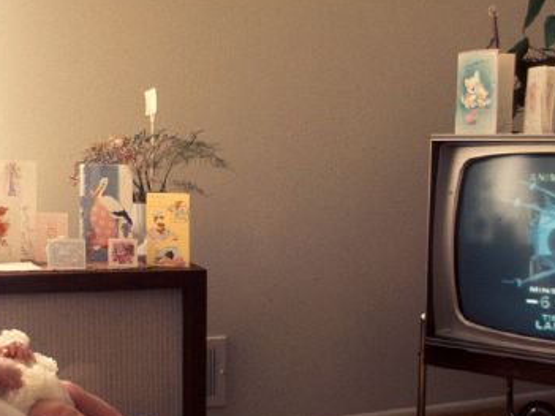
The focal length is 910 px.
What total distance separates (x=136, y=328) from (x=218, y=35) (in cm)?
103

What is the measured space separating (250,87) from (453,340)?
3.28 ft

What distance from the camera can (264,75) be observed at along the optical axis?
2.83 metres

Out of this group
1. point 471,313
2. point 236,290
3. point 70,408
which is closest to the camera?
point 70,408

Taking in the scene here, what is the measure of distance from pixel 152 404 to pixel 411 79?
148 cm

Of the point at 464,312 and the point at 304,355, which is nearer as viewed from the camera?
the point at 464,312

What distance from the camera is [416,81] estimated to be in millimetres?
3061

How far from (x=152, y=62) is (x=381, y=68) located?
788 mm

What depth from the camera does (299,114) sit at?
2.89 metres

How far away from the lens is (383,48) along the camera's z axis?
300cm

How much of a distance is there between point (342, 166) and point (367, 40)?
421mm

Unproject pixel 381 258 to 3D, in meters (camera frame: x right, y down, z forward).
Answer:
(0.35, 0.17, 3.05)

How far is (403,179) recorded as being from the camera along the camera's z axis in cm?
307

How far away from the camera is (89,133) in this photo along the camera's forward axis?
258cm

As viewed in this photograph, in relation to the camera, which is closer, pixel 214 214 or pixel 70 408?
pixel 70 408

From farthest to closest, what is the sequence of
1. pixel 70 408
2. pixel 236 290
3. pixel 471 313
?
pixel 236 290
pixel 471 313
pixel 70 408

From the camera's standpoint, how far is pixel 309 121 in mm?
2907

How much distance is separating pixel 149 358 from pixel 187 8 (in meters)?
1.10

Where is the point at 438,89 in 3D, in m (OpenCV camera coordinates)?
(0.55, -0.40, 3.10)

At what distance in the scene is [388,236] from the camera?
10.0ft

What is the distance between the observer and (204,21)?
2.73 m

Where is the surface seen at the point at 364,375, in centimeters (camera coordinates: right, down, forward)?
(29, 56, 305)

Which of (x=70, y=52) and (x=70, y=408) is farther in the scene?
(x=70, y=52)
